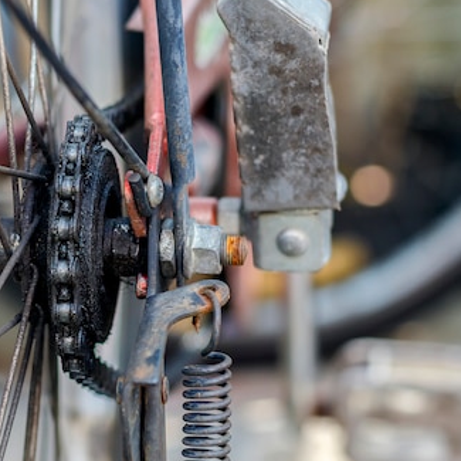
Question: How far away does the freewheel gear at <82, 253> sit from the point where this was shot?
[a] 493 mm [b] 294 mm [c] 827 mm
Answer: [a] 493 mm

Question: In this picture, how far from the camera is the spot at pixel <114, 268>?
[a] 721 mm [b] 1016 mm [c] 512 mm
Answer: [c] 512 mm

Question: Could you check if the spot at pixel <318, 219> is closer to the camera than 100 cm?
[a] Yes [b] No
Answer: [a] Yes

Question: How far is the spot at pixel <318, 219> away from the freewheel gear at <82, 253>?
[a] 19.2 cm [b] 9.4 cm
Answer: [b] 9.4 cm

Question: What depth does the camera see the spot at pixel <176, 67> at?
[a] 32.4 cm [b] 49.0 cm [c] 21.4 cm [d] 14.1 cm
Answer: [b] 49.0 cm

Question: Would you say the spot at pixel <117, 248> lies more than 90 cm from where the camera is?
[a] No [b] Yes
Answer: [a] No

